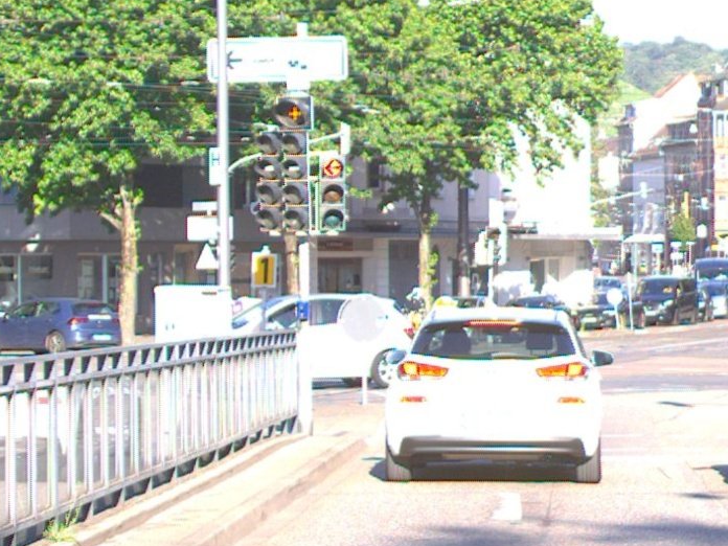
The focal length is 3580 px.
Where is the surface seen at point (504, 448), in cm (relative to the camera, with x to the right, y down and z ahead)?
(114, 142, 2914)

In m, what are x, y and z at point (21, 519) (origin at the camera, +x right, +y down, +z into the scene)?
(-1.64, 1.17, 17.28)

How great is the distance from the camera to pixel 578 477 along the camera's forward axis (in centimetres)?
2995

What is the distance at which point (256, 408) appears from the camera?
28.7 m

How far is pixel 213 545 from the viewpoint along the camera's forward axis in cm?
1991

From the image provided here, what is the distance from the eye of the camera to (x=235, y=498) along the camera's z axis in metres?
24.1

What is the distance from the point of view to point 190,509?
74.4 feet

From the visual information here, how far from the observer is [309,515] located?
24993 mm

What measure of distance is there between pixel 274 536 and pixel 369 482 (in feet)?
21.9

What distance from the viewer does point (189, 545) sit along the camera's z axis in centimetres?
1990

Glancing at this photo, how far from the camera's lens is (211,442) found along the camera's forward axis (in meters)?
25.3

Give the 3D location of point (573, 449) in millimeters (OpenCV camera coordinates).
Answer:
(1695, 1418, 29017)

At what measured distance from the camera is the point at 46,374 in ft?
59.0
